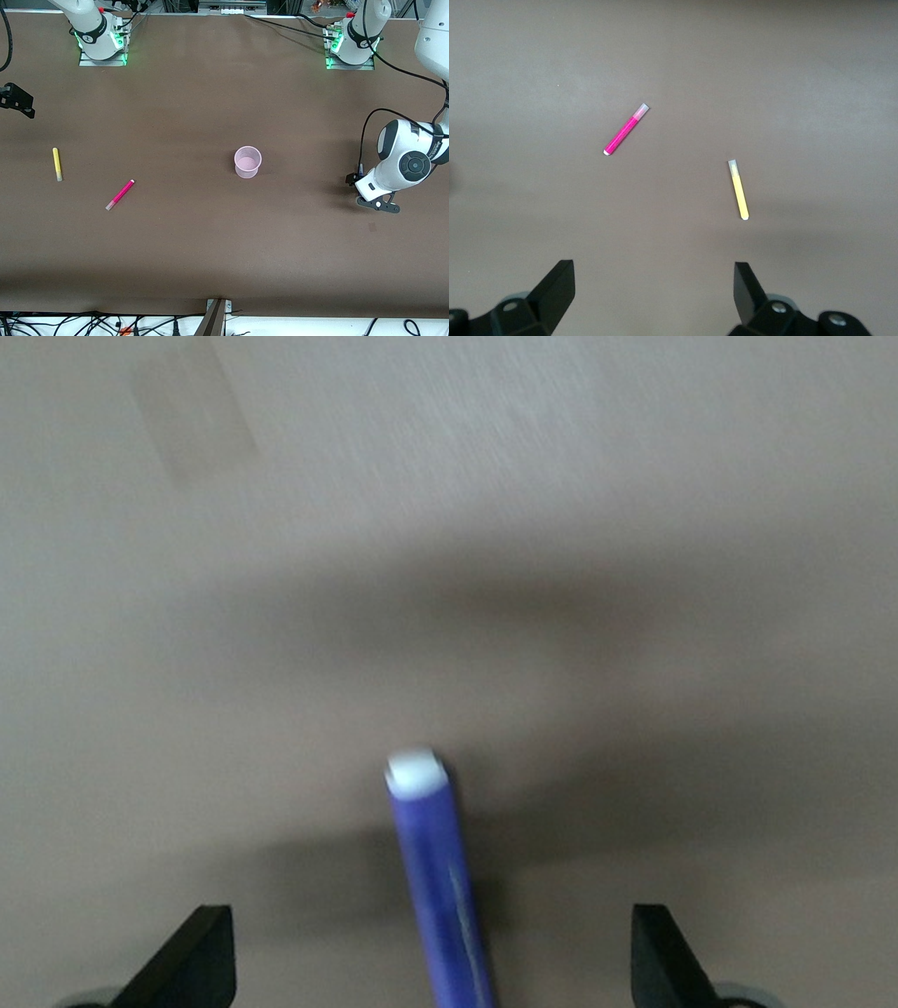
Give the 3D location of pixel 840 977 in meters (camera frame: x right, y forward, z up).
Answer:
(0.109, 0.182, -0.085)

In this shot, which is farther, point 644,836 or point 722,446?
point 644,836

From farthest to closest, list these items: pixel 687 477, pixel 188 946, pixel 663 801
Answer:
pixel 663 801 → pixel 687 477 → pixel 188 946

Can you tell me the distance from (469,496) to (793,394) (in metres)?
0.076

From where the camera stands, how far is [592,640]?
0.166 m

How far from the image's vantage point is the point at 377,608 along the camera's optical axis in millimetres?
169

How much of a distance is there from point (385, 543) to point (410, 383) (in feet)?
0.122

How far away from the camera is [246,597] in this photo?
6.75 inches

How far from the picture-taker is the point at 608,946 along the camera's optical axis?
0.613 ft

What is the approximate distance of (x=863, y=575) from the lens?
6.10 inches

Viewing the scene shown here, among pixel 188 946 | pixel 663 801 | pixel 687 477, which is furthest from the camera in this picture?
pixel 663 801

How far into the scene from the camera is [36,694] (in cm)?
18.4

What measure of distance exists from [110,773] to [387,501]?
0.107m

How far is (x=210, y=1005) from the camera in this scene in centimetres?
14.0

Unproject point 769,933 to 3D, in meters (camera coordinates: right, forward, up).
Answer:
(0.088, 0.181, -0.072)

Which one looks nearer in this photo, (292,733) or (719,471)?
(719,471)

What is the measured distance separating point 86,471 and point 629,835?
166 millimetres

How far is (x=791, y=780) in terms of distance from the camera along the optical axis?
0.170m

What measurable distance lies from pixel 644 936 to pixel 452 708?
2.75 inches

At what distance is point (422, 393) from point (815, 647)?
0.367 ft

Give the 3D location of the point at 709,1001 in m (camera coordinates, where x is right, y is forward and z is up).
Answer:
(0.044, 0.113, -0.056)

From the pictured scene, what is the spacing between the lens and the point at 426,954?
0.610 feet

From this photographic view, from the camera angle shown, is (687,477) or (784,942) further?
(784,942)
